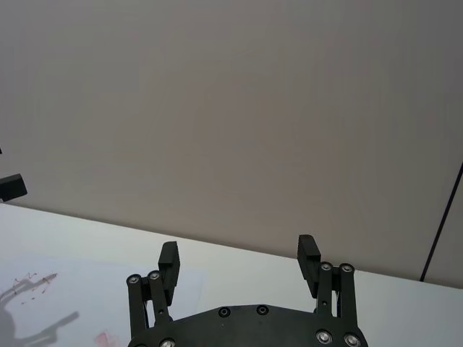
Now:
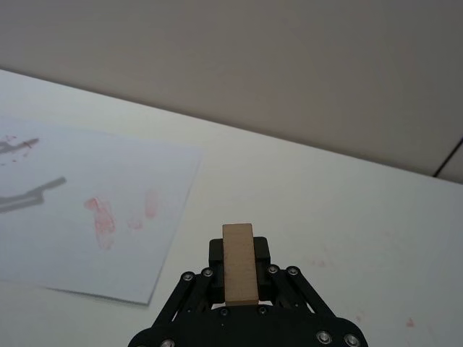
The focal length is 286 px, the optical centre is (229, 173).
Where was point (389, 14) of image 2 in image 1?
[341, 156]
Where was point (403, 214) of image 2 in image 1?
[396, 325]
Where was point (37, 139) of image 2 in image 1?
[56, 274]
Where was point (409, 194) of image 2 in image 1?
[399, 302]
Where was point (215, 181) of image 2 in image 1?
[215, 305]
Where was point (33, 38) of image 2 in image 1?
[61, 184]
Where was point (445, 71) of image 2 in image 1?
[398, 193]
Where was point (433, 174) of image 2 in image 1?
[420, 279]
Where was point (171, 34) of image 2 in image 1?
[173, 177]
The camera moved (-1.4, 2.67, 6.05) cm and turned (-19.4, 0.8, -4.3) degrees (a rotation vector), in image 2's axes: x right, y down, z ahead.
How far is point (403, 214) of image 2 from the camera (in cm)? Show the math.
Same point in image 1: (396, 325)
Lens distortion: small
Corrected for the turn = (396, 325) rotated by (19.4, -0.8, 4.3) degrees = (365, 226)
Shift in x = 365 − 403 = -38 px
Pixels from centre = 365 − 229 = 136 px
Depth = (focal length × move right − pixels from centre × move ahead) ÷ shift = (286 × (-1.4) − 136 × 6.05) ÷ (-38) = (-400.4 − 822.8) ÷ (-38) = -1223.2 ÷ (-38) = 32.2 cm
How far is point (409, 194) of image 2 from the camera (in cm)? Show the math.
Same point in image 1: (399, 302)
Lens distortion: small
Corrected for the turn = (399, 302) rotated by (19.4, -0.8, 4.3) degrees = (373, 208)
Shift in x = 373 − 409 = -36 px
Pixels from centre = 373 − 229 = 144 px
Depth = (focal length × move right − pixels from centre × move ahead) ÷ shift = (286 × (-1.4) − 144 × 6.05) ÷ (-36) = (-400.4 − 871.2) ÷ (-36) = -1271.6 ÷ (-36) = 35.3 cm
